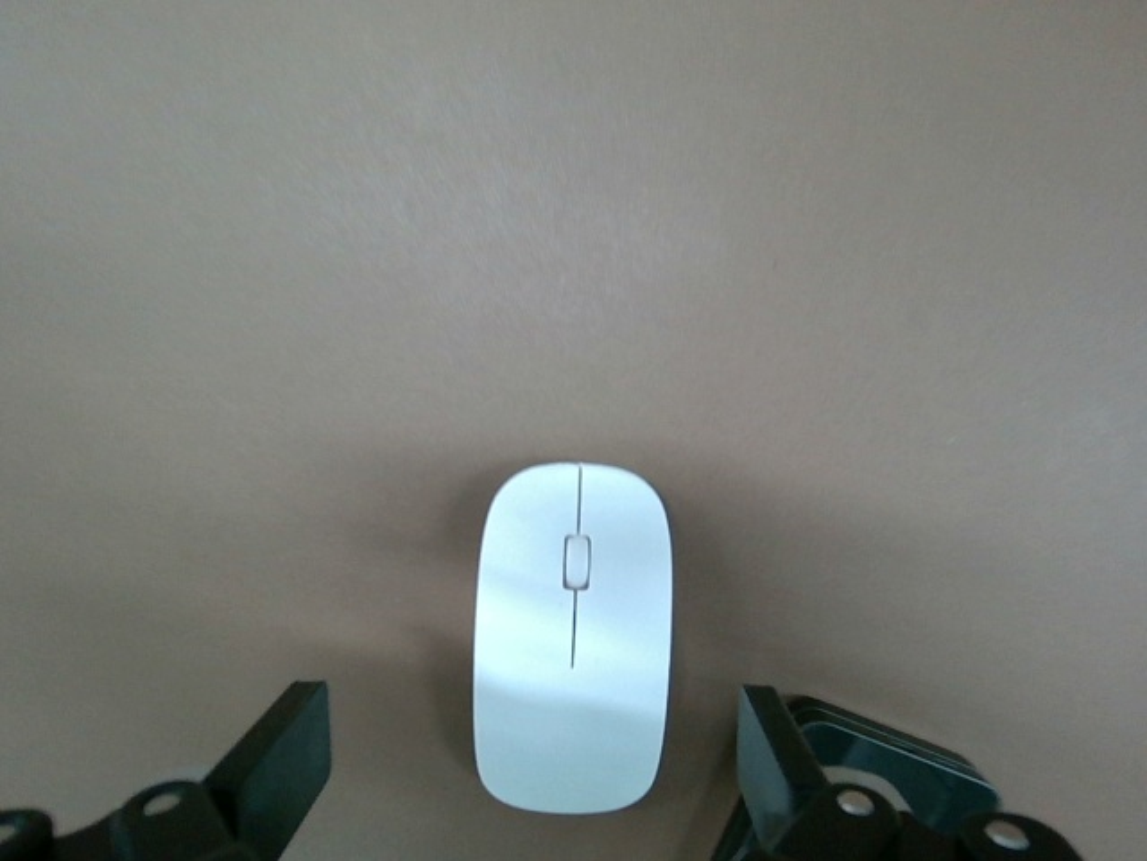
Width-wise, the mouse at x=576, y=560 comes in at 58 mm.
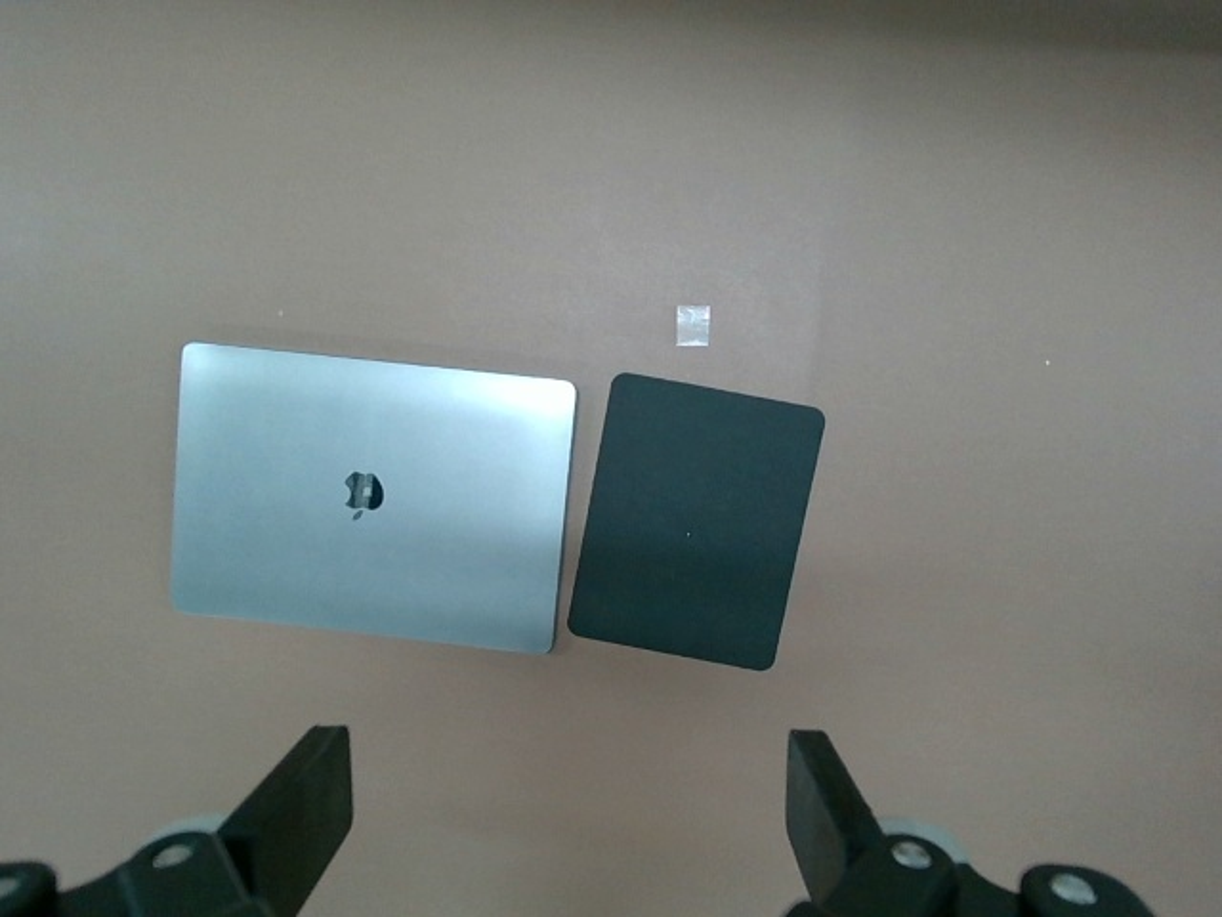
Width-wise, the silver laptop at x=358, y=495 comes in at 206 mm.
